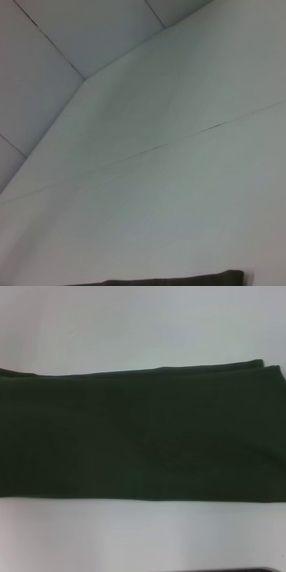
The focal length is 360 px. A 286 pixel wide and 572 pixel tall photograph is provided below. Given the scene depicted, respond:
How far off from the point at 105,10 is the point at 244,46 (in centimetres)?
58.1

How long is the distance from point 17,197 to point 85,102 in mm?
369

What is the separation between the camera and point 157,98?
73.9 centimetres

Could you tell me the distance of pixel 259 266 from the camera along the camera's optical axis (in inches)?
11.89

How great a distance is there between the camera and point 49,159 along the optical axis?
3.056 ft

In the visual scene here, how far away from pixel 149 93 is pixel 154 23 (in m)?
0.377

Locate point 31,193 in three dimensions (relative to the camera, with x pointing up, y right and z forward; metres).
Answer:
(-0.117, -0.256, 0.833)

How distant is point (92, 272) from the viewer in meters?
0.451

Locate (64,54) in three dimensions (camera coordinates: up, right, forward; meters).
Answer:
(0.308, -0.273, 1.256)

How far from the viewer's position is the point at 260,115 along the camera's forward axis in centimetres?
45.8

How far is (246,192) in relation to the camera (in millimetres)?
376

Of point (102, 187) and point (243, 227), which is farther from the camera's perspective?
point (102, 187)

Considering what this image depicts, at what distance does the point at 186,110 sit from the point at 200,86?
2.47 inches

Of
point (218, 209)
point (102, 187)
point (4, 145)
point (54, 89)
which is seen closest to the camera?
point (218, 209)

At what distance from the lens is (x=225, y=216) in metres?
0.370

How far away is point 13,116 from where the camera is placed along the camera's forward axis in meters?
1.093

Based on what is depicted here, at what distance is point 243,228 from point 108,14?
0.912 m

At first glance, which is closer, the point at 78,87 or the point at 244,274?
the point at 244,274

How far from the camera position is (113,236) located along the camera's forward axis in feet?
1.570

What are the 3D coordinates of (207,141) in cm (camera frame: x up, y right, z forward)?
(0.2, 8.8, 49.6)

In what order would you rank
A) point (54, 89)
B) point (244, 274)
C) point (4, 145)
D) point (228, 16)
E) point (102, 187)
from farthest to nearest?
point (54, 89) → point (4, 145) → point (228, 16) → point (102, 187) → point (244, 274)

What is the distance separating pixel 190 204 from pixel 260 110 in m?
0.156

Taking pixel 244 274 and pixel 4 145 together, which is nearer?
pixel 244 274
